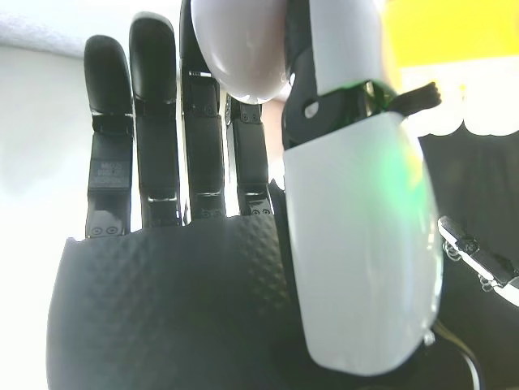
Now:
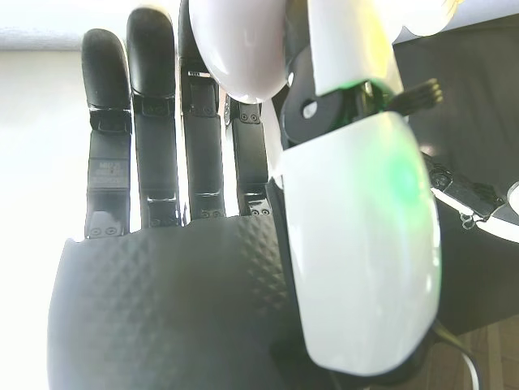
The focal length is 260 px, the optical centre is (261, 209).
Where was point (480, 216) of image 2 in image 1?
[498, 282]
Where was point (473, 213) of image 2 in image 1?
[493, 278]
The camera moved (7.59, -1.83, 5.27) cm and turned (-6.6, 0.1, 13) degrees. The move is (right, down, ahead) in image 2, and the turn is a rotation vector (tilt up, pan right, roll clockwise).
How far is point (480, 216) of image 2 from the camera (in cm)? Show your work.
In image 1: (498, 282)
Lens distortion: too large to triangulate
Estimated depth ~ 23.7 cm
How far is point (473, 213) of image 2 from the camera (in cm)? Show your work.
In image 1: (493, 278)
Lens distortion: too large to triangulate
Estimated depth ~ 24.0 cm
